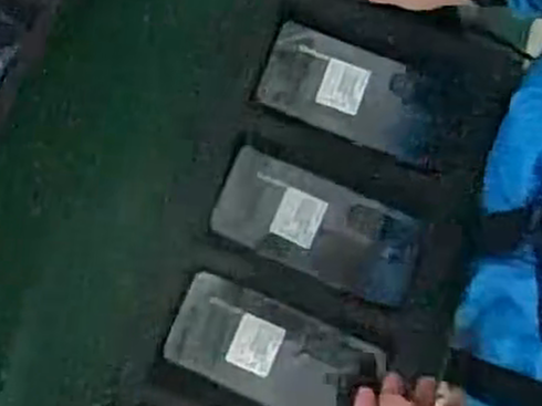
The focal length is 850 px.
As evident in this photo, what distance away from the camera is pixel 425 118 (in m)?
0.709

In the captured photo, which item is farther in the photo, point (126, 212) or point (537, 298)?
point (126, 212)

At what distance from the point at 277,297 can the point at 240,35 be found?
0.721ft

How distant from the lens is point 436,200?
2.297 feet

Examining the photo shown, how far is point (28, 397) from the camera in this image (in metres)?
0.651

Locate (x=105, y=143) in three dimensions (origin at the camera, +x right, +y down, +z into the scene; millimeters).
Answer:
(-139, -50, 710)

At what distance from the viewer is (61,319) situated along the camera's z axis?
2.208 feet

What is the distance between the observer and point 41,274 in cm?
68.7

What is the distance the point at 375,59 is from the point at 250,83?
0.107 metres

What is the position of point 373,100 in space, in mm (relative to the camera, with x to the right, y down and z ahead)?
(85, -86, 713)

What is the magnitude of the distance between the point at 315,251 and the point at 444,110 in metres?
0.158

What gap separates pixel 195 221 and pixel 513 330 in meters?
0.259

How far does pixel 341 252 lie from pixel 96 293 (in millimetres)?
200

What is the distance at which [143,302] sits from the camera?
688mm

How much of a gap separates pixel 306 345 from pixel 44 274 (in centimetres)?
21.8

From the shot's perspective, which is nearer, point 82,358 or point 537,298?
point 537,298

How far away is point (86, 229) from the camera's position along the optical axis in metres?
0.693

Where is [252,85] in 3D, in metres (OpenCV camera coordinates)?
(-0.016, -0.099, 0.715)

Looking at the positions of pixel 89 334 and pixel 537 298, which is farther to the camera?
pixel 89 334

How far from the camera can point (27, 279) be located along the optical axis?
68.7cm

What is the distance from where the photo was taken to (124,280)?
688mm
